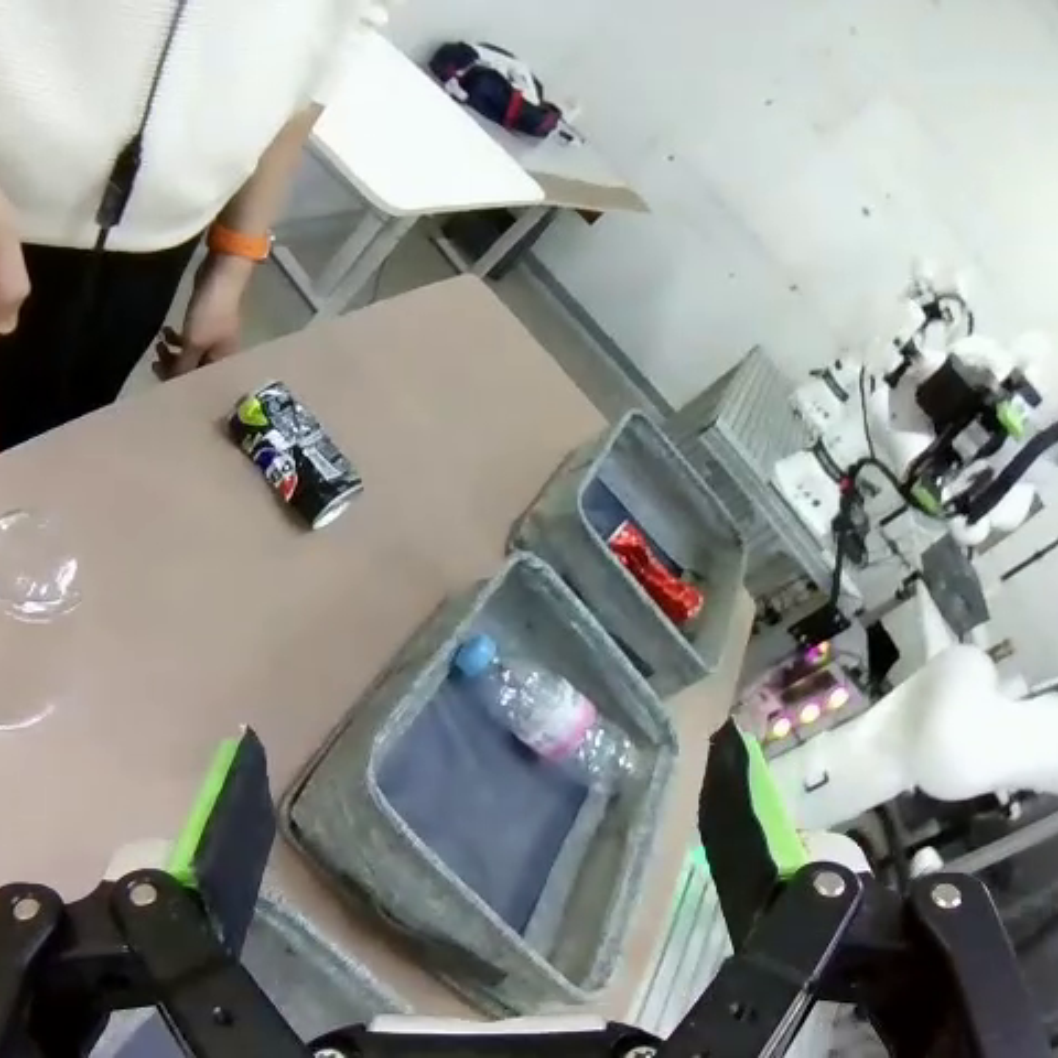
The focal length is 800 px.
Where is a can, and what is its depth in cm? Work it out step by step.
Pixel: (281, 435)
Endpoints: (247, 394), (340, 511)
Span in pixels = √((340 - 247)² + (511 - 394)²) = 149 px
Physical span ≈ 11.2 cm
Distance = focal length · physical span / span in pixels = 800 · 11.2 / 149 = 60.1 cm
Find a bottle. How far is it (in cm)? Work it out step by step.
Pixel: (530, 699)
Endpoints: (522, 739), (570, 684)
Span in pixels = √((570 - 522)² + (739 - 684)²) = 73 px
Physical span ≈ 5.5 cm
Distance = focal length · physical span / span in pixels = 800 · 5.5 / 73 = 60.3 cm
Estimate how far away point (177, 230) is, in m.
0.547
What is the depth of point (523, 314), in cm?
337.0
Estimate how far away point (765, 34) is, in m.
2.658
